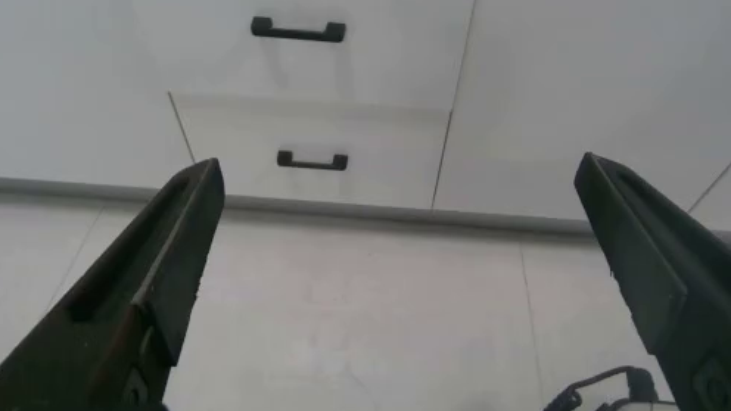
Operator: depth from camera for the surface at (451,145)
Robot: around 670 millimetres
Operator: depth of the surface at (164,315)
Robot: around 87 millimetres
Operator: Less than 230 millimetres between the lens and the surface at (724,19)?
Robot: nope
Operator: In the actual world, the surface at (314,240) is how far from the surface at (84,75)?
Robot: around 437 millimetres
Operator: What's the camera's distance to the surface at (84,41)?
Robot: around 584 millimetres
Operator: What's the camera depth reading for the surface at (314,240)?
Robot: around 867 millimetres
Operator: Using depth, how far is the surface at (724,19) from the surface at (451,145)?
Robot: around 332 millimetres
